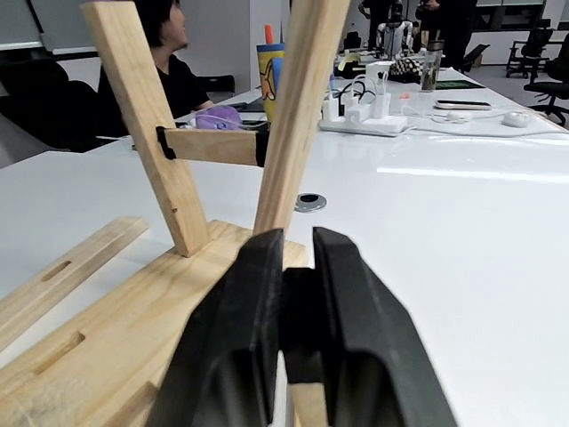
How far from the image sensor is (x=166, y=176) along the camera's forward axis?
25.4cm

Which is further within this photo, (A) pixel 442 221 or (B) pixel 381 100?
(B) pixel 381 100

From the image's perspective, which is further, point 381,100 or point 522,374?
point 381,100

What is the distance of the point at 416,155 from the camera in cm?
50.4

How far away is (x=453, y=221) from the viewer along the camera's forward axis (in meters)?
0.320

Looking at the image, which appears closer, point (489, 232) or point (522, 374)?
point (522, 374)

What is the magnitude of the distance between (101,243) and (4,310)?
101mm

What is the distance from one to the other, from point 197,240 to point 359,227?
0.607 feet

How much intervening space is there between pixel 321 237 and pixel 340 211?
282 millimetres

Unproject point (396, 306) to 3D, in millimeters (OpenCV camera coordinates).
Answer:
(25, 19, 63)

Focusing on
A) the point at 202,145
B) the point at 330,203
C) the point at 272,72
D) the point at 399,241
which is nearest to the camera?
the point at 202,145

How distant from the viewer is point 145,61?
9.02 inches

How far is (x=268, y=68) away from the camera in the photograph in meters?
0.587

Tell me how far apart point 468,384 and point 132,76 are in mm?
335

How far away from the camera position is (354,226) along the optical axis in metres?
0.326

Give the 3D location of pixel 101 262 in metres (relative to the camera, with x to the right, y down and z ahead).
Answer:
(-0.207, 0.041, 0.300)

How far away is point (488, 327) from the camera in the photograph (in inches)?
8.04

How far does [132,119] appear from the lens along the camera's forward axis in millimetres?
230

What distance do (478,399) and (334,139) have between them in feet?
1.825

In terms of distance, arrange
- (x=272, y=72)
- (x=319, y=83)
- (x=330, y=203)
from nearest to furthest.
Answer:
(x=319, y=83)
(x=330, y=203)
(x=272, y=72)

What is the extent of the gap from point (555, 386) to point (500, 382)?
1.30 inches

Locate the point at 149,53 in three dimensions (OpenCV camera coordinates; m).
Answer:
(-0.119, -0.148, 0.231)

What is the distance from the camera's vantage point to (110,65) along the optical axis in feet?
0.695
